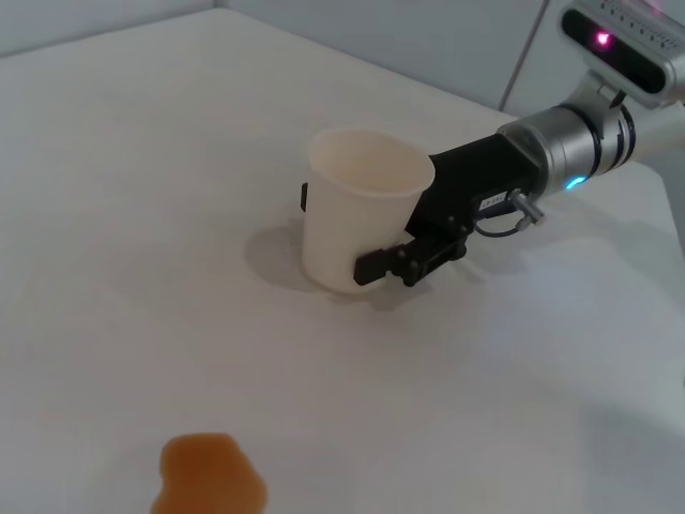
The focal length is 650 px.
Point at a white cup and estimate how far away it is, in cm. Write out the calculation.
Location: (369, 181)
Edge pixels: (306, 208), (410, 214)
Span in the image = √((410 - 306)² + (214 - 208)²) = 104 px
True span ≈ 6.0 cm
Distance from the camera = focal length · true span / span in the image = 650 · 6.0 / 104 = 37.5 cm
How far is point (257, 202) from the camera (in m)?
0.47
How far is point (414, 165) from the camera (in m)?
0.39
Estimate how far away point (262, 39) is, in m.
0.80
